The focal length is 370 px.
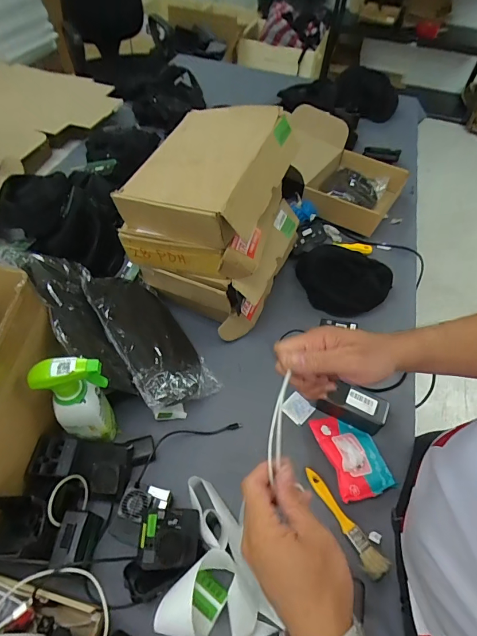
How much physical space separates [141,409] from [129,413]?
0.022 meters

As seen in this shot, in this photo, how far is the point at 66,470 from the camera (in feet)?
1.767

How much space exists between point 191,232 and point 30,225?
1.140 feet

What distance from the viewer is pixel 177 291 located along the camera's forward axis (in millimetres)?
729

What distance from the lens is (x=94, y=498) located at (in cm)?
58.2

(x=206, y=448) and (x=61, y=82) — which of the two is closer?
(x=206, y=448)

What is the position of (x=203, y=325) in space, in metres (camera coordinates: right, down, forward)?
(-0.074, 0.016, 0.785)

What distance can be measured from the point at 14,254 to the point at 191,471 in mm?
471

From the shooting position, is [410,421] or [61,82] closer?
[410,421]

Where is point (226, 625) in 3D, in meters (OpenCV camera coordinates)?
(-0.016, 0.412, 0.500)

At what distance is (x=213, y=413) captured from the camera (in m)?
0.672

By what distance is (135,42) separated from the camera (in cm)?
233.7

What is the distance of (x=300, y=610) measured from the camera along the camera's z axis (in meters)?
0.277

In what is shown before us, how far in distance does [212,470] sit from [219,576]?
0.153m

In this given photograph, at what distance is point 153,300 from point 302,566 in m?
0.572

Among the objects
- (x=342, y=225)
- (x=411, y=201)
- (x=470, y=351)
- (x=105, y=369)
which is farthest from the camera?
(x=411, y=201)

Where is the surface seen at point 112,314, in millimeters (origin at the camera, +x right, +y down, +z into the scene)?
(-224, -6, 665)

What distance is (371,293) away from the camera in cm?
83.4

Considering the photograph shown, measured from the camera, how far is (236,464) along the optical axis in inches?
25.17

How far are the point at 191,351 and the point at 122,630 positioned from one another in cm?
42.5

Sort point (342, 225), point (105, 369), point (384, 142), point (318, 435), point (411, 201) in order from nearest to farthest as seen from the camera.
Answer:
point (105, 369)
point (318, 435)
point (342, 225)
point (411, 201)
point (384, 142)

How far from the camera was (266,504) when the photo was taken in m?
0.317
